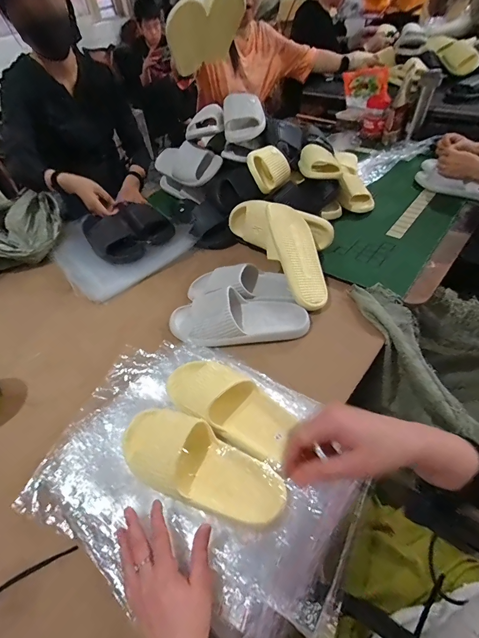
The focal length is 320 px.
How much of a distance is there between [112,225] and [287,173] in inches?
20.13

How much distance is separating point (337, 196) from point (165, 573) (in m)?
0.961

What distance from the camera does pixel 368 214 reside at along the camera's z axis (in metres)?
0.999

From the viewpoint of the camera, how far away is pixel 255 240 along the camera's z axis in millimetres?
832

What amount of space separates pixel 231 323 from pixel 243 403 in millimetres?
170

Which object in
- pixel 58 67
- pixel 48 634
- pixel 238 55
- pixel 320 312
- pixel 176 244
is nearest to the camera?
pixel 48 634

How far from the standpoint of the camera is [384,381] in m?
0.698

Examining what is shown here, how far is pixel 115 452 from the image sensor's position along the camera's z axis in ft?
1.677

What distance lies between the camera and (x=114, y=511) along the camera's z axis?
0.457 m

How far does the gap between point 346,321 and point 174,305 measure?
0.413m

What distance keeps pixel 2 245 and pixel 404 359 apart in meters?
1.027

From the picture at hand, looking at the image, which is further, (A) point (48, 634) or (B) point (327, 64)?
(B) point (327, 64)

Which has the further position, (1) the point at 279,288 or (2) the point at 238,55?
(2) the point at 238,55

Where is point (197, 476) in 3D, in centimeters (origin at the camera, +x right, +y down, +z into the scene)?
(-5.6, 20.9, 42.7)

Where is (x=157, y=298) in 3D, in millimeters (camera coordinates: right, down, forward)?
(-206, -53, 815)

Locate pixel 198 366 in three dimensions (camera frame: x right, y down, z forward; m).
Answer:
(-0.075, 0.087, 0.587)

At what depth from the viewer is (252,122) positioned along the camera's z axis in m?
0.903

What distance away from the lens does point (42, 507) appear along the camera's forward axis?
1.507 feet

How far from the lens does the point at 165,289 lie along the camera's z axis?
82.7cm

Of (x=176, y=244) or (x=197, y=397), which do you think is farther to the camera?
(x=176, y=244)

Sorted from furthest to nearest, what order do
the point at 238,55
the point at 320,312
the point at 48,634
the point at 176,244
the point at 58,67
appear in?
the point at 238,55, the point at 58,67, the point at 176,244, the point at 320,312, the point at 48,634

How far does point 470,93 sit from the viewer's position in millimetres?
1365

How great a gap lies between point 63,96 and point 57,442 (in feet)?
3.926
